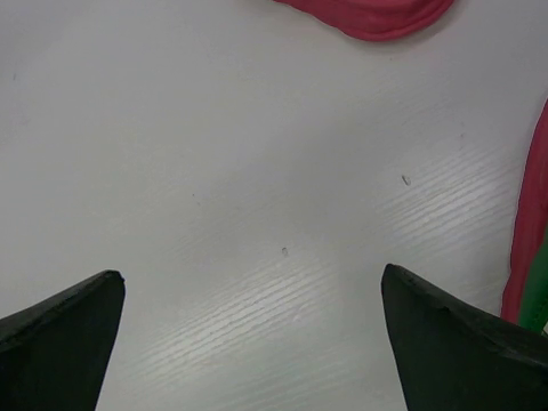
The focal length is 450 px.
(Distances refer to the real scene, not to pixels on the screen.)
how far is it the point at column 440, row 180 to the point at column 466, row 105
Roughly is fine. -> Approx. 49 mm
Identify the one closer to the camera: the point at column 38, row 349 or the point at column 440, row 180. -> The point at column 38, row 349
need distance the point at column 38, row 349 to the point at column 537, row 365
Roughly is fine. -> Approx. 93 mm
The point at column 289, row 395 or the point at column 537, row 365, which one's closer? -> The point at column 537, row 365
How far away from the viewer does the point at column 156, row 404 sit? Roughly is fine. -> Approx. 320 mm
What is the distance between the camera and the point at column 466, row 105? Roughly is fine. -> Approx. 280 mm
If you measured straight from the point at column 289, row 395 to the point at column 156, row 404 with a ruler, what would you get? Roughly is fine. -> Approx. 102 mm
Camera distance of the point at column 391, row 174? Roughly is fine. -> Approx. 290 mm
